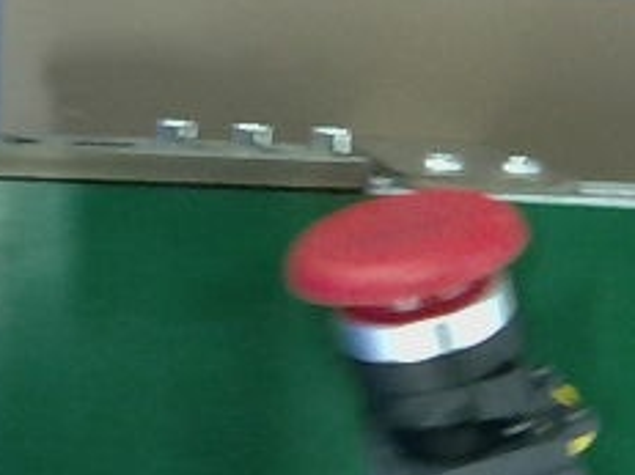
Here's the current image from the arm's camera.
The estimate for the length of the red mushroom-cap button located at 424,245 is 44 mm.
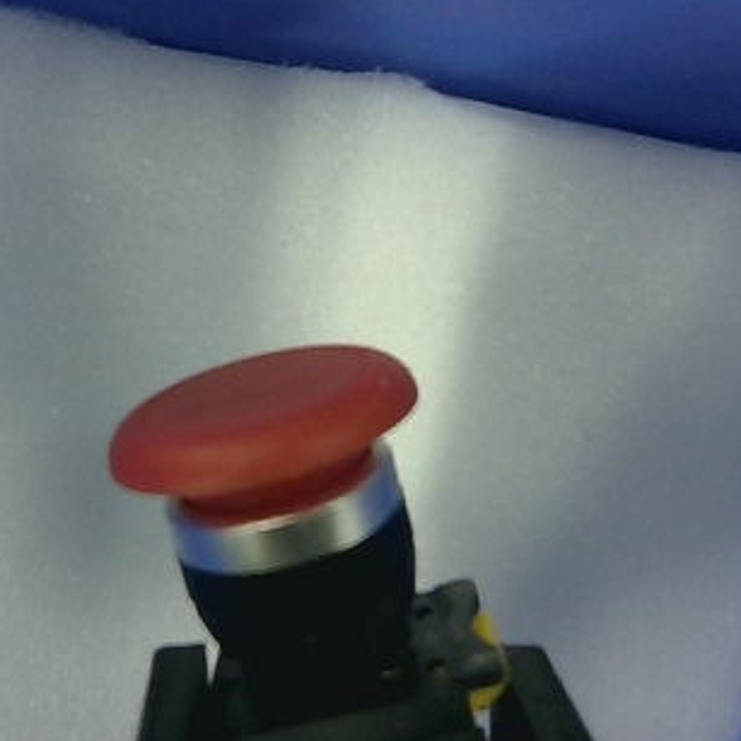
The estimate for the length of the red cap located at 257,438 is 40 mm.
